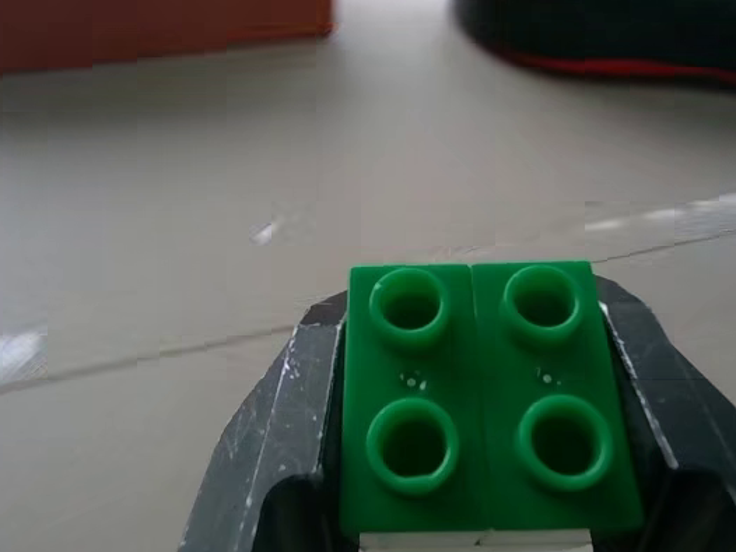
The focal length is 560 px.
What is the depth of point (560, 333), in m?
0.068
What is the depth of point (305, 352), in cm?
7.2
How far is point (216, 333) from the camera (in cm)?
18.8
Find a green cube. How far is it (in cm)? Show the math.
Position in the image: (489, 394)
Edge pixels: (344, 397), (619, 397)
Span in pixels = 619 − 344 = 275 px
Actual span ≈ 3.3 cm
Depth = focal length × actual span / span in pixels = 560 × 3.3 / 275 = 6.7 cm
